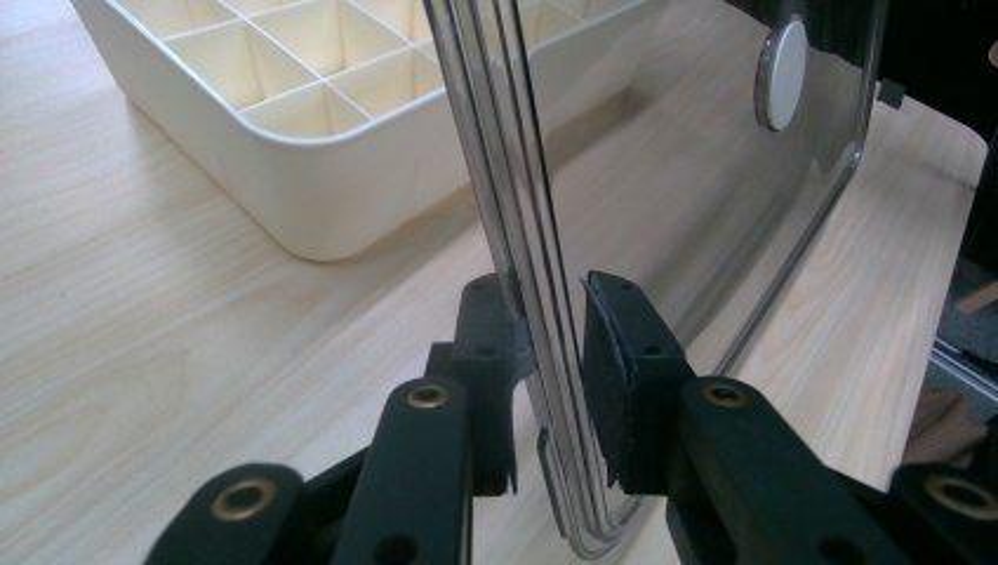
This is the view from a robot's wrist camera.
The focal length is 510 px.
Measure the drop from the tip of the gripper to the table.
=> 4.2 inches
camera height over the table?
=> 7.9 inches
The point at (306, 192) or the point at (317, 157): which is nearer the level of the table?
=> The point at (306, 192)
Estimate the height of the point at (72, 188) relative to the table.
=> 0.0 inches
